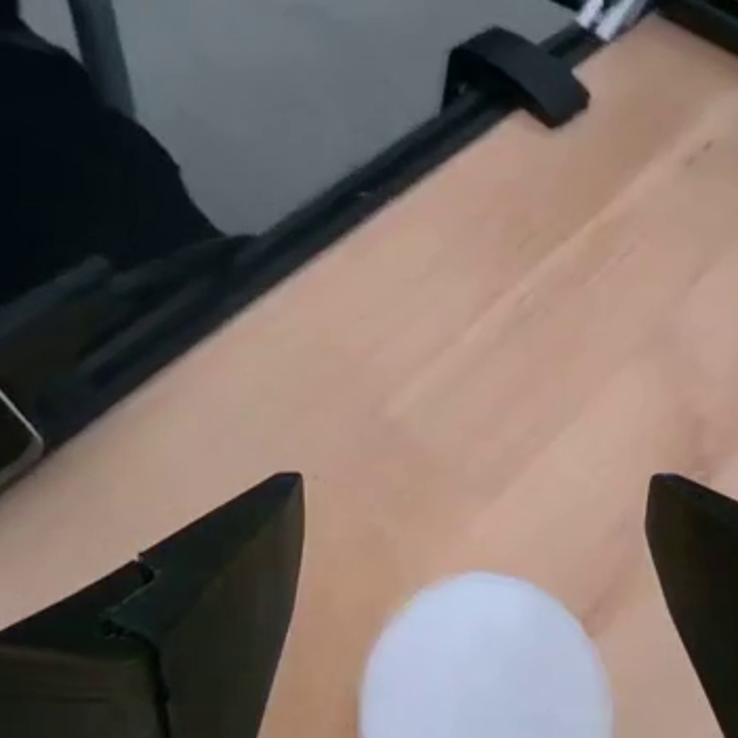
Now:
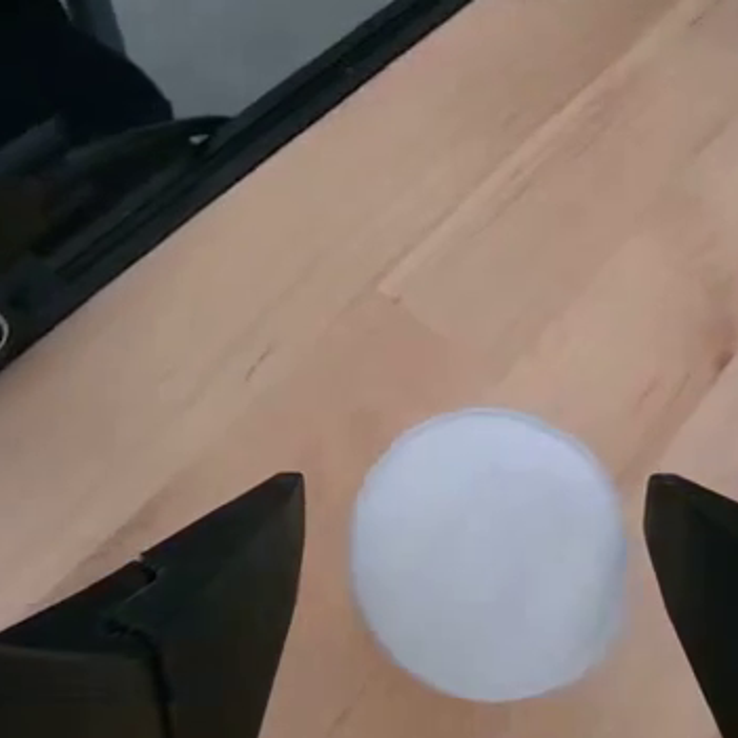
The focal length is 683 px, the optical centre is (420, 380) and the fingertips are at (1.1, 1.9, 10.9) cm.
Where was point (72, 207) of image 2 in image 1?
[111, 321]
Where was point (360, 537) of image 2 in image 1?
[369, 676]
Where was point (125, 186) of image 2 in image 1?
[157, 299]
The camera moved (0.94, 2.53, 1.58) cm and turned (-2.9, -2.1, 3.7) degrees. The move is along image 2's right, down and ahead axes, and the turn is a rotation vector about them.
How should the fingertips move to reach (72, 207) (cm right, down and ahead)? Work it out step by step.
Match in image 1: (111, 321)
Lens distortion: small
Corrected for the turn = (111, 321) rotated by (2.9, 2.1, -3.7) degrees = (135, 306)
Disparity in y = 306 − 207 = 99 px
Pixels from centre = 306 − 380 = -74 px
Depth = (focal length × move down − pixels from centre × move ahead) ÷ disparity = (683 × 2.53 − (-74) × 1.58) ÷ 99 = (1727.99 − (-116.92)) ÷ 99 = 1844.91 ÷ 99 = 18.6 cm
Right of the camera = (x − centre x) × depth ÷ focal length = (72 − 420) × 18.6 ÷ 683 = -9.5 cm
Down from the camera = (y − centre y) × depth ÷ focal length = (207 − 380) × 18.6 ÷ 683 = -4.7 cm
Offset = (right, down, depth) − fingertips = (-9.5, -4.7, 18.6) − (1.1, 1.9, 10.9) = (-10.6, -6.6, 7.7) cm
Would closing now pinch that exact spot? no
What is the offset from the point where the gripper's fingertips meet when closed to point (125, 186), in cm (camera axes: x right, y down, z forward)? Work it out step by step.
Match in image 1: (157, 299)
Lens distortion: small
Corrected for the turn = (157, 299) rotated by (2.9, 2.1, -3.7) degrees = (178, 281)
Disparity in y = 281 − 186 = 95 px
Pixels from centre = 281 − 380 = -99 px
Depth = (focal length × move down − pixels from centre × move ahead) ÷ disparity = (683 × 2.53 − (-99) × 1.58) ÷ 95 = (1727.99 − (-156.42)) ÷ 95 = 1884.41 ÷ 95 = 19.8 cm
Right of the camera = (x − centre x) × depth ÷ focal length = (125 − 420) × 19.8 ÷ 683 = -8.6 cm
Down from the camera = (y − centre y) × depth ÷ focal length = (186 − 380) × 19.8 ÷ 683 = -5.6 cm
Offset = (right, down, depth) − fingertips = (-8.6, -5.6, 19.8) − (1.1, 1.9, 10.9) = (-9.7, -7.5, 8.9) cm
Would closing now pinch that exact spot? no
